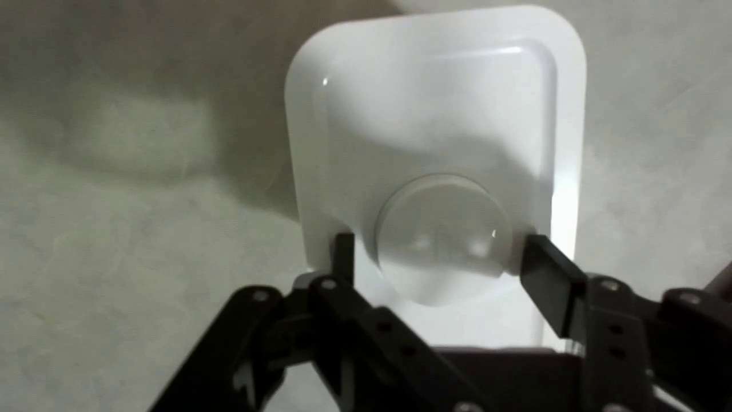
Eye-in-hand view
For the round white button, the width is 5.3cm.
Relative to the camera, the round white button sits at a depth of 16.7cm.
